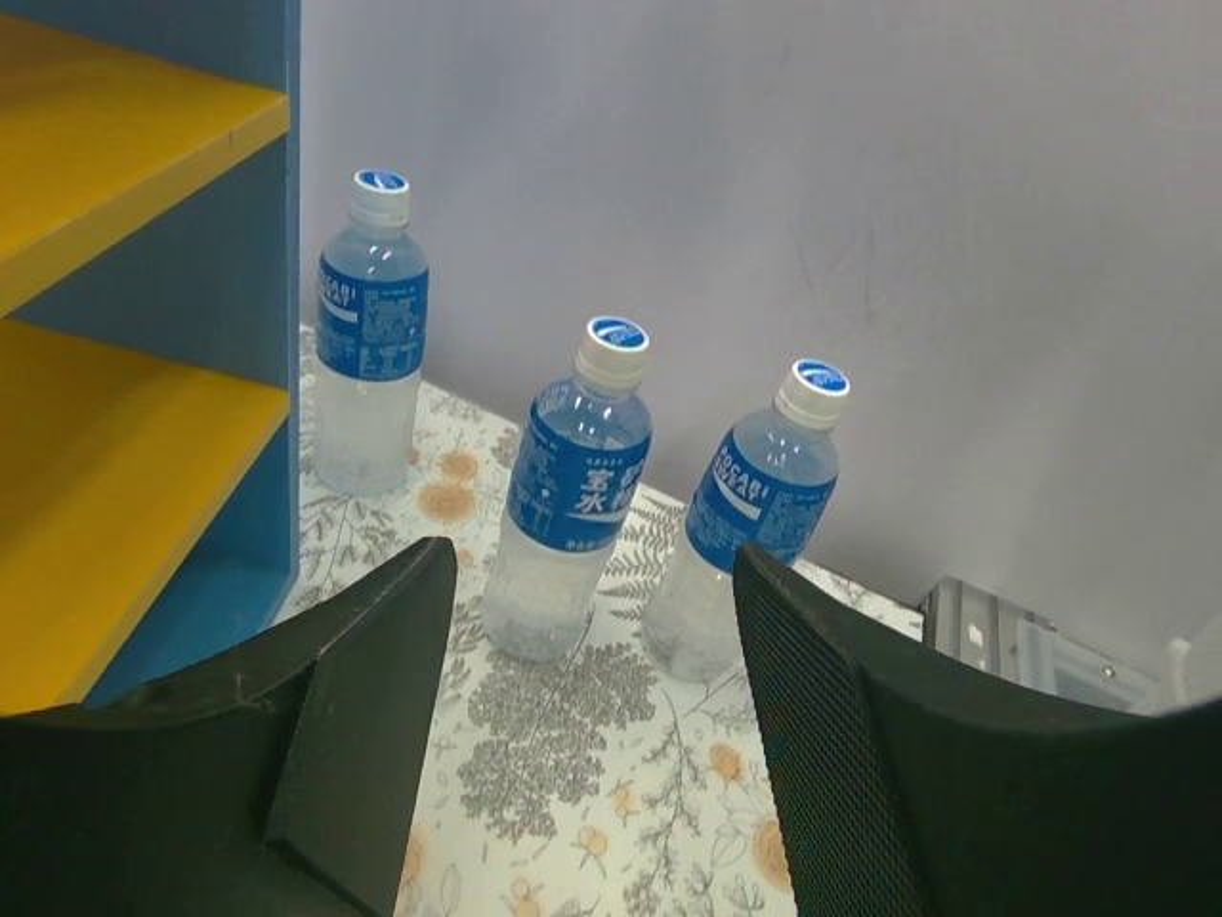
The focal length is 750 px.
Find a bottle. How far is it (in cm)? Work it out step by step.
Location: (766, 488)
Opposite edges: (695, 493), (804, 547)
Apparent span = √((804 - 695)² + (547 - 493)²) = 122 px
Real span ≈ 6.3 cm
Depth = focal length × real span / apparent span = 750 × 6.3 / 122 = 38.7 cm
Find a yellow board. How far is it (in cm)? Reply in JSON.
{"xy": [111, 132], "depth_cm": 21.1}
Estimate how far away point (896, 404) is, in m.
0.527
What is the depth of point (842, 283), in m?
0.496
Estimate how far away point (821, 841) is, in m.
0.090
